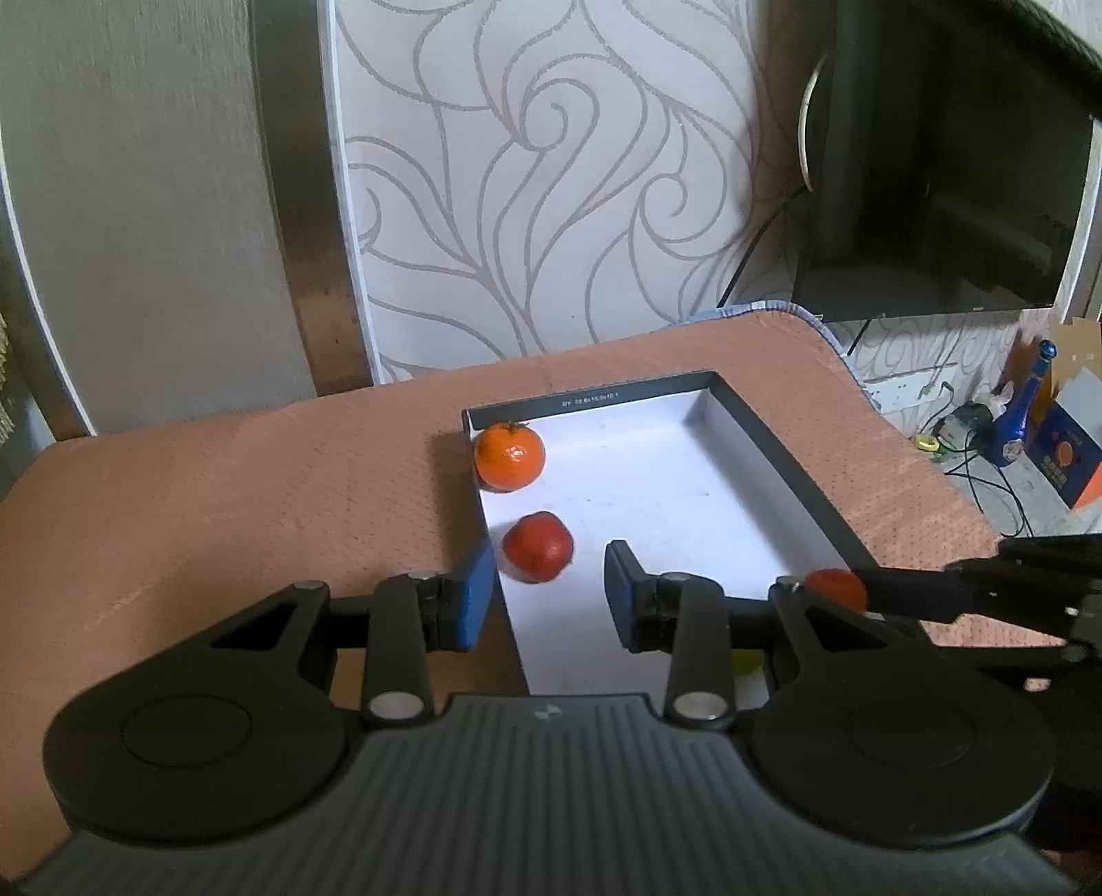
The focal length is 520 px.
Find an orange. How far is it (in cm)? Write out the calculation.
Location: (510, 456)
Endpoints: (472, 458), (545, 458)
Apparent size = 545 - 472 = 73 px
True size ≈ 4.3 cm
Depth = focal length · true size / apparent size = 520 · 4.3 / 73 = 30.6 cm
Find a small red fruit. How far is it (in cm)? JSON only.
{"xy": [538, 546], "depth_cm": 24.5}
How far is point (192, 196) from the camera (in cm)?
30.8
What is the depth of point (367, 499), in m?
0.306
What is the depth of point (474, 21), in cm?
33.4
